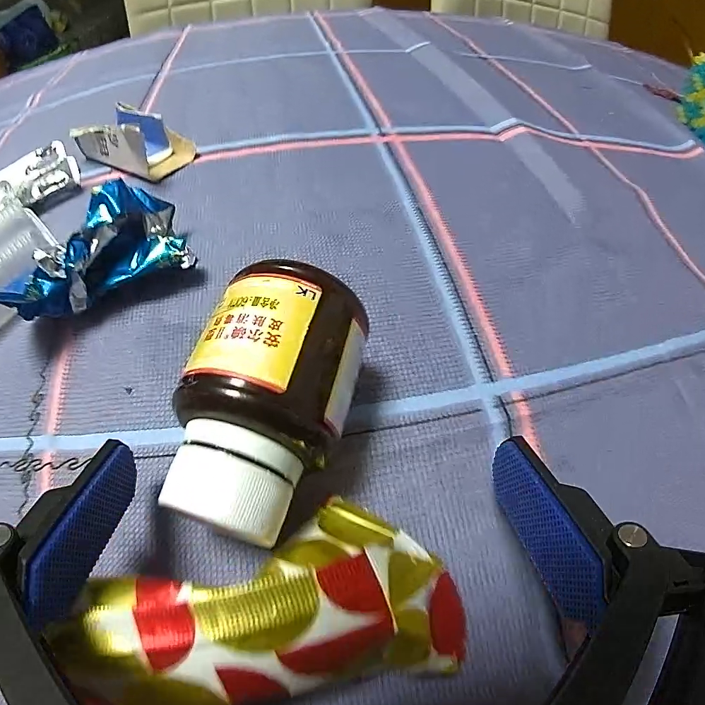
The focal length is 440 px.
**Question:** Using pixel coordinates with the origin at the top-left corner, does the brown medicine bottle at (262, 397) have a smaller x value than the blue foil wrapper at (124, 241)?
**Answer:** no

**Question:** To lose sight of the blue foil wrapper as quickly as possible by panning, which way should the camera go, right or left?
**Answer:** right

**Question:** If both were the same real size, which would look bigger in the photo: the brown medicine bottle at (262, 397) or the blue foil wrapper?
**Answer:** the brown medicine bottle

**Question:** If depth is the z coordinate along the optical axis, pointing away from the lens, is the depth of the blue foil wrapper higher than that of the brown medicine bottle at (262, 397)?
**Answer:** yes

